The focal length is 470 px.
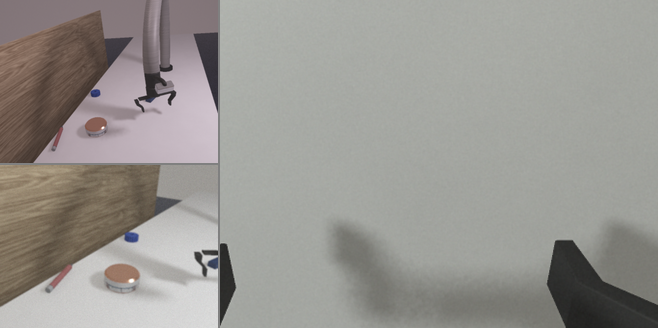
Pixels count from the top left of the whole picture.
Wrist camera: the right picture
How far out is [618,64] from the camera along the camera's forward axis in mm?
172

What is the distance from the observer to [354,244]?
0.20m

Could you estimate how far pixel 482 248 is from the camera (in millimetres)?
200

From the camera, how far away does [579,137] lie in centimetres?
18.2

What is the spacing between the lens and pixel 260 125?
175mm

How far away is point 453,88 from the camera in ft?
0.57

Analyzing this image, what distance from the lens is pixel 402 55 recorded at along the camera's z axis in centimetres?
16.7

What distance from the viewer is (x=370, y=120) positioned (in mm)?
176
